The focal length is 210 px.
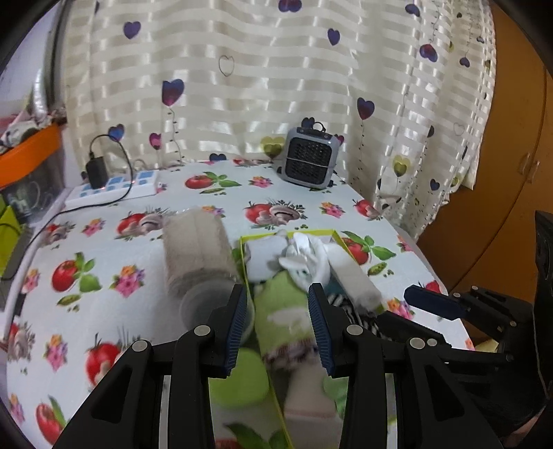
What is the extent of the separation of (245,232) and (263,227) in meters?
0.033

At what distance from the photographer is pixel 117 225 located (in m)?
0.314

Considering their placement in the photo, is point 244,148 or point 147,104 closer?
point 147,104

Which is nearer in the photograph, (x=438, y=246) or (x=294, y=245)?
(x=294, y=245)

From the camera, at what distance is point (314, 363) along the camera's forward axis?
157mm

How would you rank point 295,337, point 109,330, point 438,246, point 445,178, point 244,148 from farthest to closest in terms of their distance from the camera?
point 438,246 → point 445,178 → point 244,148 → point 109,330 → point 295,337

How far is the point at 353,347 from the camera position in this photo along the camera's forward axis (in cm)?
7.0

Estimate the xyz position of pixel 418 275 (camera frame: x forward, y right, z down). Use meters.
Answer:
(0.313, 0.254, 0.072)

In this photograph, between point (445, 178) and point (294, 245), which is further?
point (445, 178)

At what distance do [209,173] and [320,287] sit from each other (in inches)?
17.86

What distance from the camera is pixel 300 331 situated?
0.529 feet

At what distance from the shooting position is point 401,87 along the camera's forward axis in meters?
0.372

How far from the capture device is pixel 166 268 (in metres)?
0.219

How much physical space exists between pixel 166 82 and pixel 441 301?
0.572 m

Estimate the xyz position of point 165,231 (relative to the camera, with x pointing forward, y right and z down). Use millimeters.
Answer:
(252, -144, -4)

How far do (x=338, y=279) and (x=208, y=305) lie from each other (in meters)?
0.143

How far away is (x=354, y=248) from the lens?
1.149 ft

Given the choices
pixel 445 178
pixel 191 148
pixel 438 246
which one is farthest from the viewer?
pixel 438 246

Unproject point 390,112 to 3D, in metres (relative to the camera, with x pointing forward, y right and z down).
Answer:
(0.428, 0.298, -0.317)

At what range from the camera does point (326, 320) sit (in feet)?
0.279

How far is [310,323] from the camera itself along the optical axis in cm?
17.1

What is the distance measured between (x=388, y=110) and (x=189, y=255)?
562mm

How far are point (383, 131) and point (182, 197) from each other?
525 millimetres
